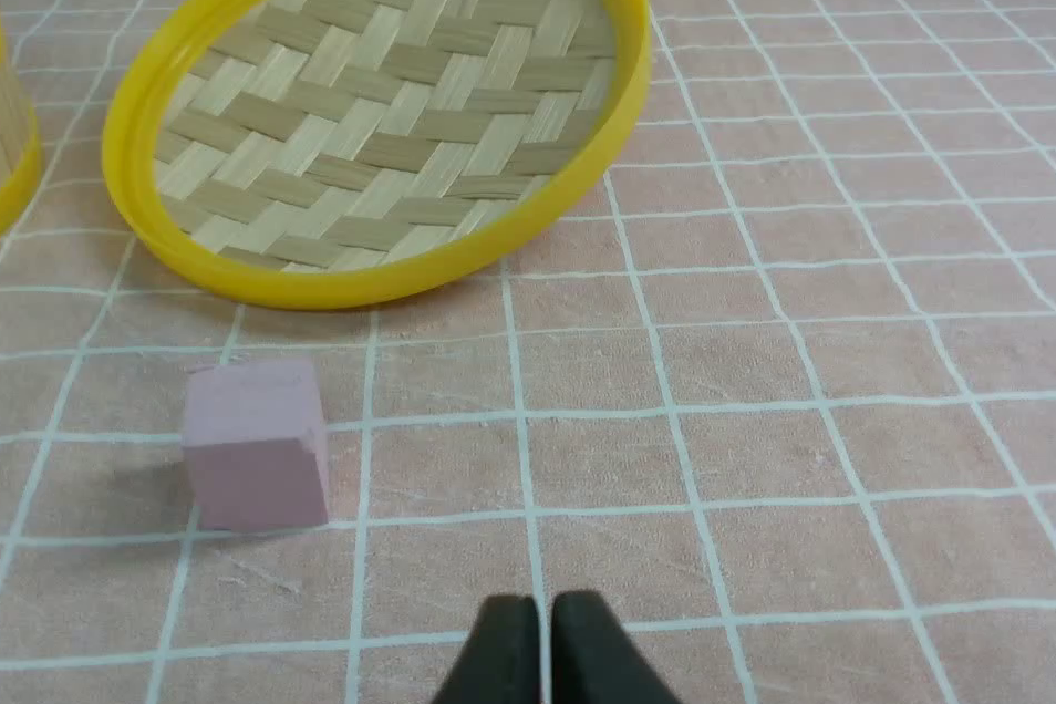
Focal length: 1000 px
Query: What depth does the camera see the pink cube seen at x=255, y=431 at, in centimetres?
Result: approx. 26.5 centimetres
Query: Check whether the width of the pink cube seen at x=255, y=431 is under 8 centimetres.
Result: yes
